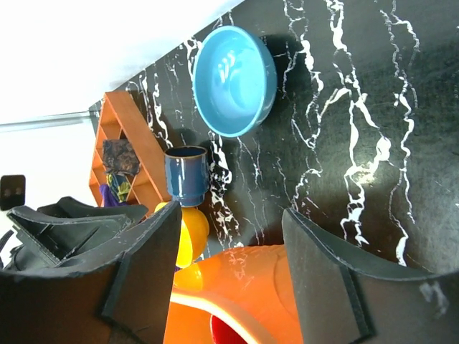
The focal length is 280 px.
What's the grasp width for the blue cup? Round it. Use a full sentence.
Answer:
Edge to edge, the blue cup spans 6 cm.
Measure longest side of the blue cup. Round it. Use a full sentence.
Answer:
The actual length of the blue cup is close to 9 cm.
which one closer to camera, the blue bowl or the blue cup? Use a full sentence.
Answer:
In the depth comparison of the blue bowl and the blue cup, the closer one is the blue bowl.
